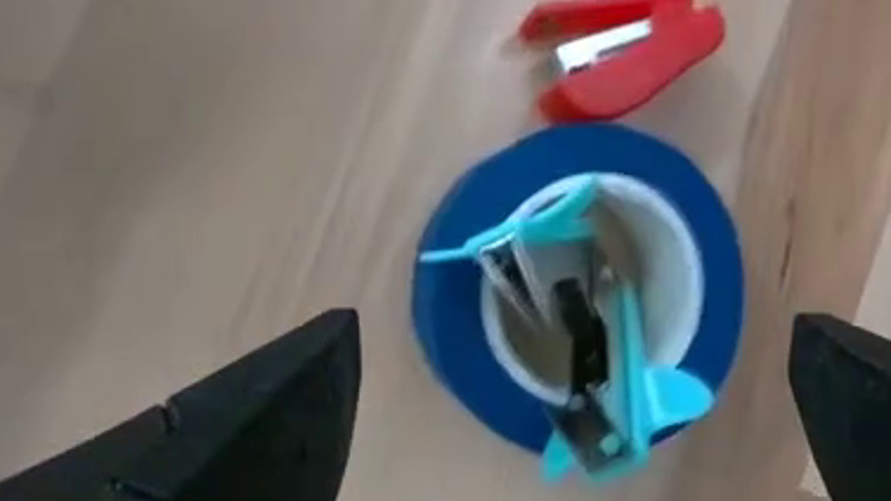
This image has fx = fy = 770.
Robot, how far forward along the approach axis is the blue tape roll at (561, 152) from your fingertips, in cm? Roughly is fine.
5

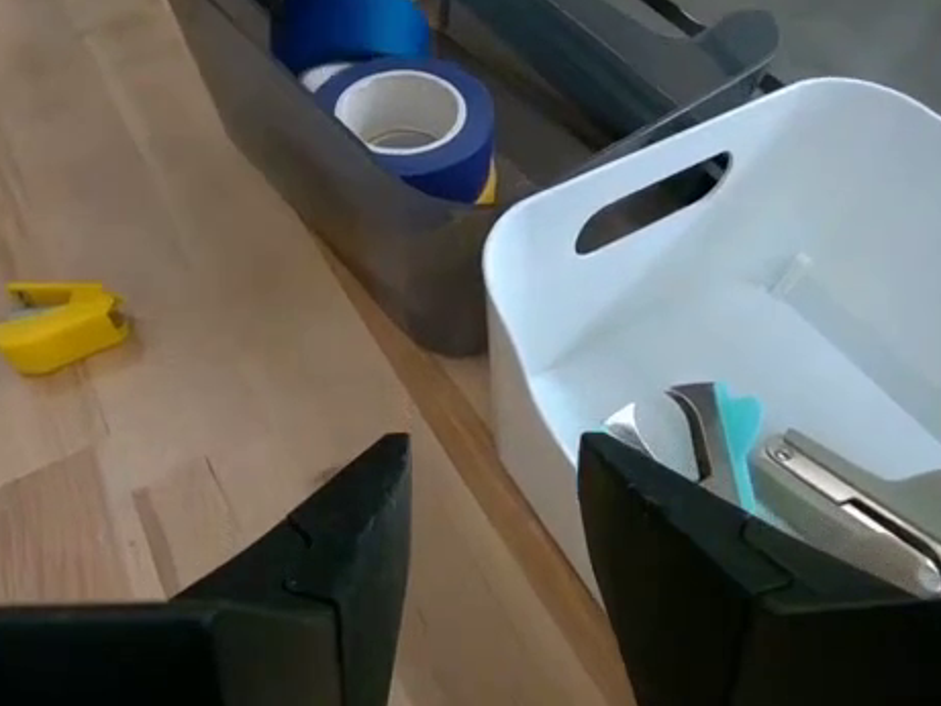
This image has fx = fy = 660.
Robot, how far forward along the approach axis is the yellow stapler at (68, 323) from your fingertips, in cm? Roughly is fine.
11

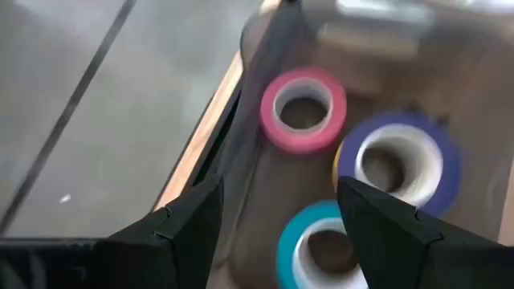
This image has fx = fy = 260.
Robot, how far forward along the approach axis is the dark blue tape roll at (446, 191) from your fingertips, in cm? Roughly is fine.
2

